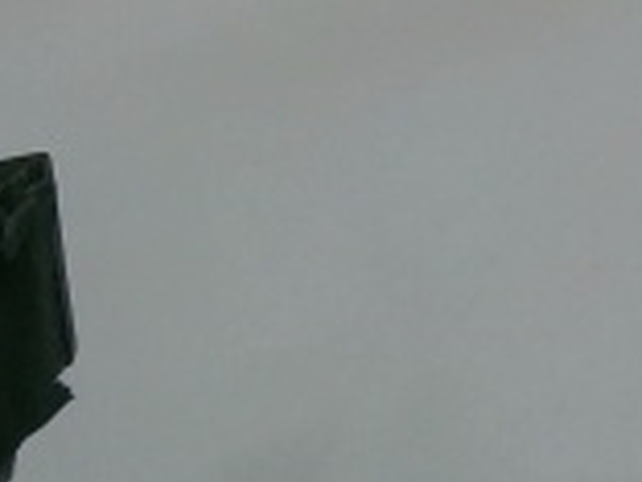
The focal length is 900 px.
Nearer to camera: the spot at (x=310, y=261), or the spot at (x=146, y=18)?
The spot at (x=310, y=261)
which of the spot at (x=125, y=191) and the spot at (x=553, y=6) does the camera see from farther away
The spot at (x=553, y=6)
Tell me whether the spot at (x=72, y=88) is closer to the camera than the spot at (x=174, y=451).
No
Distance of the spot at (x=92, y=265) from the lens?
252 millimeters
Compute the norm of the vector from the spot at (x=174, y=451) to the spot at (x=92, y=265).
68 millimeters
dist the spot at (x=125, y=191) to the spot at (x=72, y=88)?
66 millimeters
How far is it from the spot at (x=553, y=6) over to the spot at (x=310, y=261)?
154 millimeters
